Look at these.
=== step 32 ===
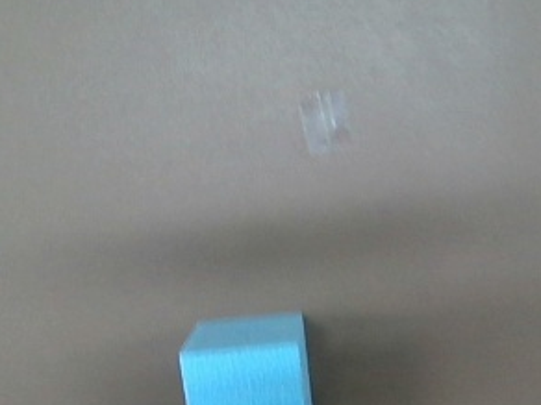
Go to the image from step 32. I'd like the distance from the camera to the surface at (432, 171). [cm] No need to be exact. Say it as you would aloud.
Thirty-eight centimetres.
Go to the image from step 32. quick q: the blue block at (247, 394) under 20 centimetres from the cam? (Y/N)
N.
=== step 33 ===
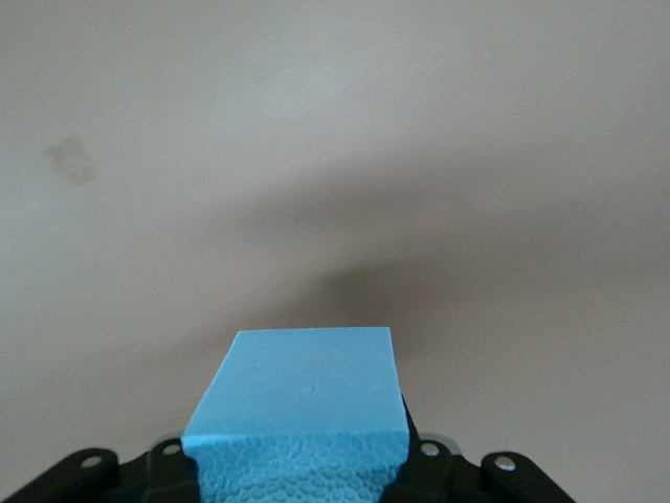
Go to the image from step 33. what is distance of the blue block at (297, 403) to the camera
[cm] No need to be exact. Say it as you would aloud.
Twelve centimetres.
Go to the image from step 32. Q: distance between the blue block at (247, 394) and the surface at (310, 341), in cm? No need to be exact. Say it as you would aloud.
Seven centimetres.
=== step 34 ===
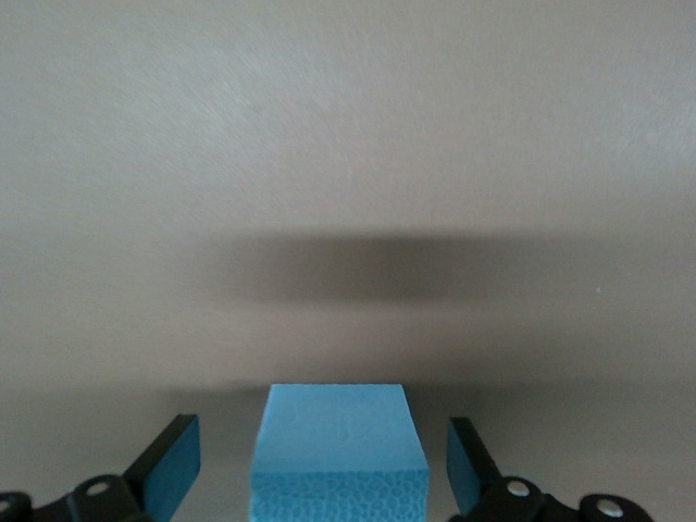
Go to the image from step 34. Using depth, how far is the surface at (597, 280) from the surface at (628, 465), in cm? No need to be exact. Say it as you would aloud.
Ten centimetres.
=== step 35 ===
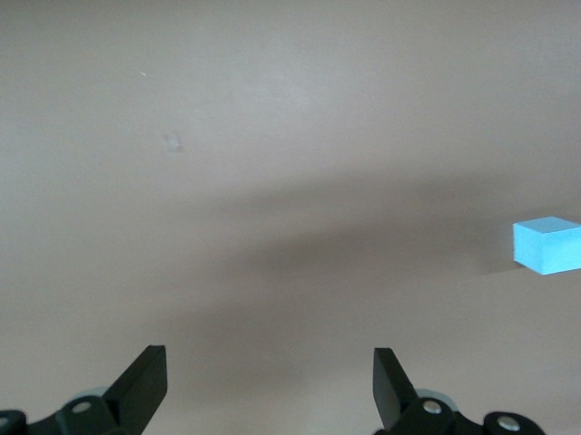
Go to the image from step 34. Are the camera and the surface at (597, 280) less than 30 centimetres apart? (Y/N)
Y.
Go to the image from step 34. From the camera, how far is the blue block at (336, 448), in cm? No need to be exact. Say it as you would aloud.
Fourteen centimetres.
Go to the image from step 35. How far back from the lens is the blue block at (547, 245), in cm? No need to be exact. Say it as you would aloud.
Forty-eight centimetres.
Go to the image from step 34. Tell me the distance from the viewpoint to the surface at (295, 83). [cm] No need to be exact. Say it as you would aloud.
Sixteen centimetres.
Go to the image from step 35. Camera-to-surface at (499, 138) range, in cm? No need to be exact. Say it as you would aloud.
Forty-eight centimetres.
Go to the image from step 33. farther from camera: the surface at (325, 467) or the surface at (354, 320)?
The surface at (354, 320).
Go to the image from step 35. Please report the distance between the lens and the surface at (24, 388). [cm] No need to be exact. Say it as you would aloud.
Fifty-six centimetres.
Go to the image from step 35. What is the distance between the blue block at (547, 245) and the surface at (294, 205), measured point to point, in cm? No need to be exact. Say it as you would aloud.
Thirty-five centimetres.
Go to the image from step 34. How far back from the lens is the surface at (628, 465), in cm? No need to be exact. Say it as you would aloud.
Twenty-one centimetres.
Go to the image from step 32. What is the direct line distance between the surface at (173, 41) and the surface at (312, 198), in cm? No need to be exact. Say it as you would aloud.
Eleven centimetres.
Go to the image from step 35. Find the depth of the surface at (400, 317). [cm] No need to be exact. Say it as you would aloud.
Fifty-five centimetres.
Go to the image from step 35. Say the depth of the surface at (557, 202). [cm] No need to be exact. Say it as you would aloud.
Fifty-one centimetres.
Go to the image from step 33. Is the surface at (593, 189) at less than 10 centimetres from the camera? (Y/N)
N.
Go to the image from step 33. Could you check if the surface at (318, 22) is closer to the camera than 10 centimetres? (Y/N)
N.
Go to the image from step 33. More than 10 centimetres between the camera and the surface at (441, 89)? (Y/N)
Y.
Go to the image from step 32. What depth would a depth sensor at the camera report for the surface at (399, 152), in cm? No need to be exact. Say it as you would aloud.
Thirty-eight centimetres.
